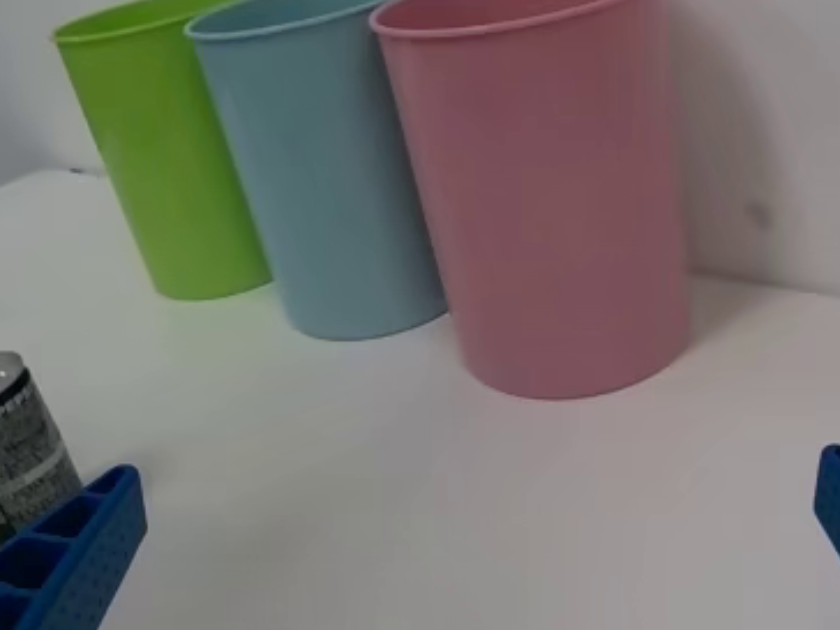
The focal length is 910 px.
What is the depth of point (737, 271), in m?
0.615
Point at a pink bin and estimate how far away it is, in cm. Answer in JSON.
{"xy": [543, 139], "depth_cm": 46.1}
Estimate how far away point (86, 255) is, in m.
0.876
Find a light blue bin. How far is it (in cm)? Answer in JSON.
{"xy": [305, 105], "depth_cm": 55.5}
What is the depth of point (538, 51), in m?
0.436
